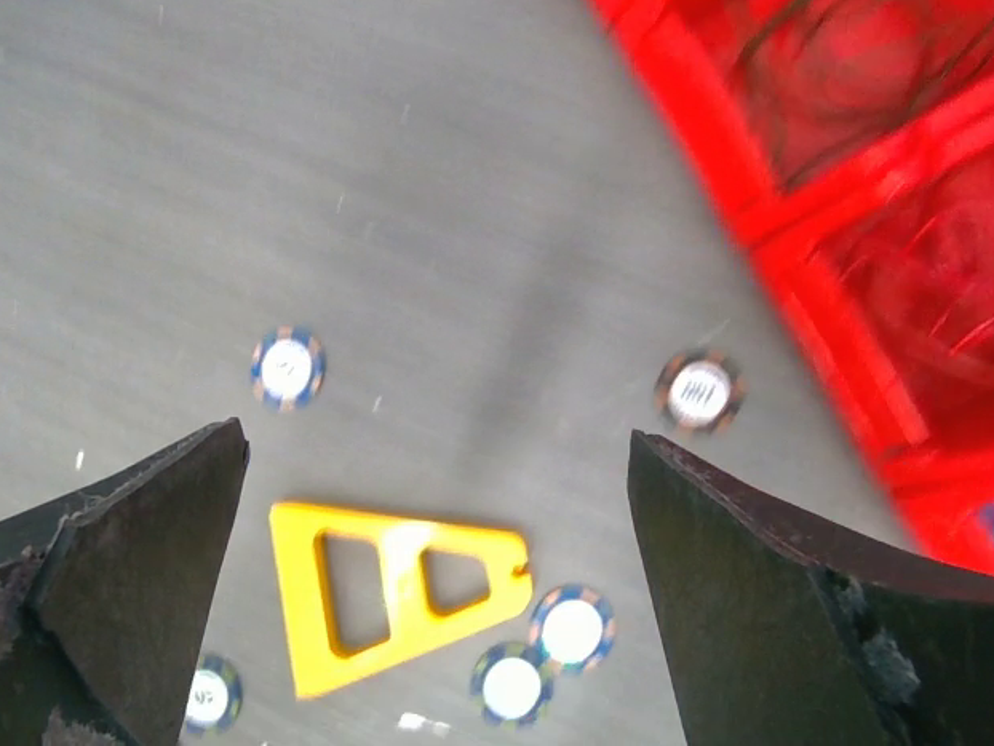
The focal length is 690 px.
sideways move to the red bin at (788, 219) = Right: 5.7 inches
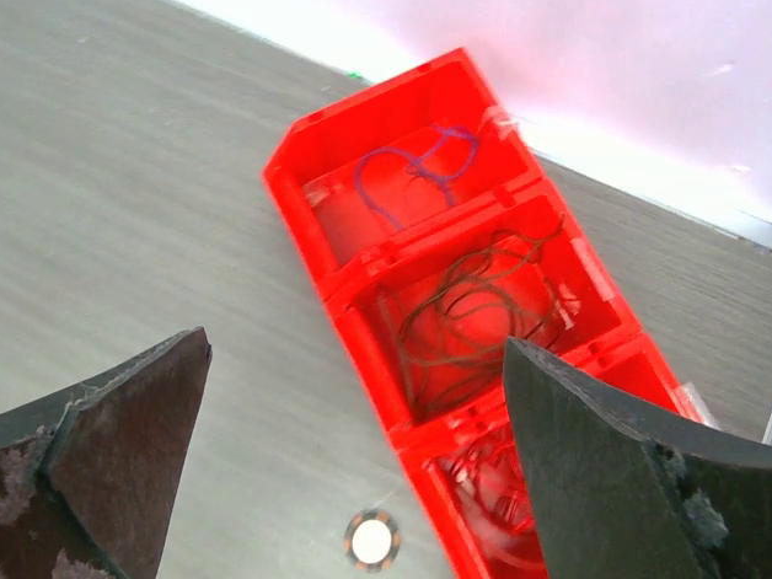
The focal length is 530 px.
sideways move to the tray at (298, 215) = Left: 1.9 inches
